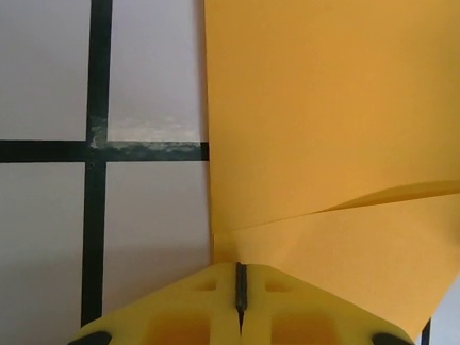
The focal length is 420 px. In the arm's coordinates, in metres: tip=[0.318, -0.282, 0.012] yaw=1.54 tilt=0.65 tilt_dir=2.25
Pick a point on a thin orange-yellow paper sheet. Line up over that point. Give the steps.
Thin orange-yellow paper sheet: at (361, 178)
Where the gripper would land: (233, 279)
Error right in the image: about 0.038 m
Error up in the image: about 0.020 m
Image right, in the arm's axes = (cos(yaw), sin(yaw)) = (cos(1.54), sin(1.54)) = (0.031, 1.000)
Image up, in the arm's axes = (-sin(yaw), cos(yaw)) = (-1.000, 0.031)
Move = error right * image right + error up * image up = 0.038 * (0.031, 1.000) + 0.020 * (-1.000, 0.031) = (-0.019, 0.039) m
Goal = tip + move = (0.318, -0.282) + (-0.019, 0.039) = (0.299, -0.243) m
Distance to move = sqrt((-0.019)^2 + 0.039^2) = 0.043 m
Lined up before moving (within 0.02 m)? 0.043 >= 0.02, so no
